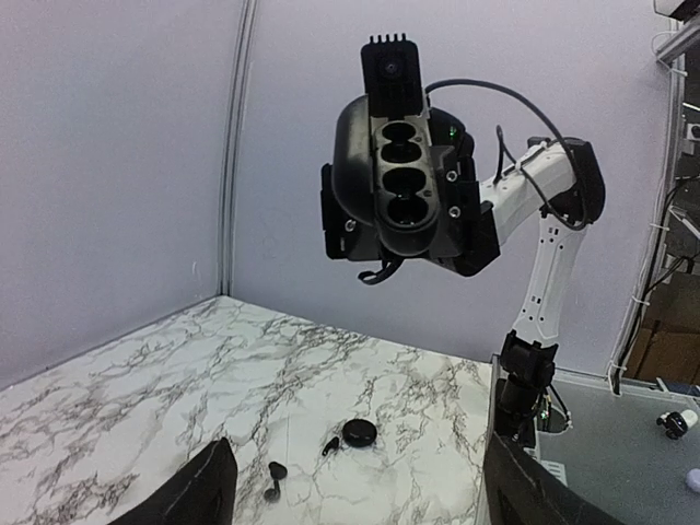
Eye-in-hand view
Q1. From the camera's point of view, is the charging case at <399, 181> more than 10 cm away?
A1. yes

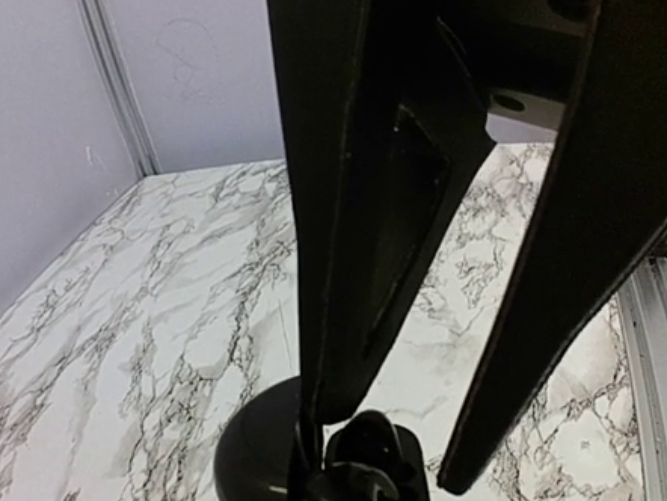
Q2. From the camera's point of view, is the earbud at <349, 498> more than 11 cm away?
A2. no

